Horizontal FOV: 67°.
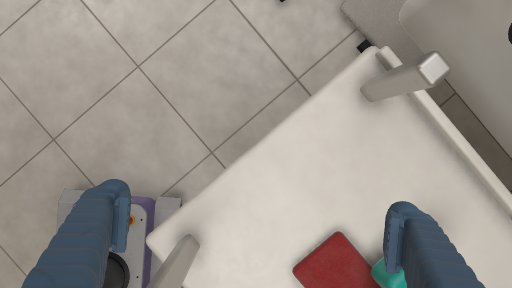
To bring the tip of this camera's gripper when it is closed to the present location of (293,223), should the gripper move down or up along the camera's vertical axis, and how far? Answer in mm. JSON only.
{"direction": "down", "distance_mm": 127}

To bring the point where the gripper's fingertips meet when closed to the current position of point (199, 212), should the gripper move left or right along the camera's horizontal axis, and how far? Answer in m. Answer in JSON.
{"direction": "left", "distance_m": 0.134}

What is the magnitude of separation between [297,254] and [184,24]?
1191 mm

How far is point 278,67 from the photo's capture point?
170.4 cm

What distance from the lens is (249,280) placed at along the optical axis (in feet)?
2.976

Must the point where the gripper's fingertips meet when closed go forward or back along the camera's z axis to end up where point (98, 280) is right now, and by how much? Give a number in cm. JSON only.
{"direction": "back", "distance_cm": 14.9}

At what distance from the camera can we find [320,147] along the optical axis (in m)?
0.896

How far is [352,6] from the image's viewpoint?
1.649 metres

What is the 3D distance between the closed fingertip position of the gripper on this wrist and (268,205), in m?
0.610

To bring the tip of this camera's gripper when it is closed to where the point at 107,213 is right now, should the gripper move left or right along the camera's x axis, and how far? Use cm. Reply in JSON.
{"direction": "left", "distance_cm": 8.7}

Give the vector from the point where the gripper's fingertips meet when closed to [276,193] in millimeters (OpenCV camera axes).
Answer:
(47, 57, 602)

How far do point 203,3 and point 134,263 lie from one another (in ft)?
3.697

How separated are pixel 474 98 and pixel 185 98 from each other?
1120mm

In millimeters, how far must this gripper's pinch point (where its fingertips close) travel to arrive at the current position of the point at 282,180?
605

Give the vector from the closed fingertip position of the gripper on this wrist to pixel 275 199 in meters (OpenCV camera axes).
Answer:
(0.044, 0.071, 0.603)

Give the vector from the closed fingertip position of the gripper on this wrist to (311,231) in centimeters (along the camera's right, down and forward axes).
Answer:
(12.9, 14.6, 60.5)

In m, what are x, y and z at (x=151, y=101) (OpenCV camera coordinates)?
(-0.464, -0.189, 1.710)

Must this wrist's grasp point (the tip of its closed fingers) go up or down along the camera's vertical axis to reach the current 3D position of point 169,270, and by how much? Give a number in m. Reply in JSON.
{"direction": "down", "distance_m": 0.163}

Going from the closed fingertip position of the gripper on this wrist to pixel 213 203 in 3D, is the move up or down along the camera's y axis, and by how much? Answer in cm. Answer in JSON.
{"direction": "down", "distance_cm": 8.0}

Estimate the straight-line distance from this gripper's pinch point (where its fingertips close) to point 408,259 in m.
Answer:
0.114
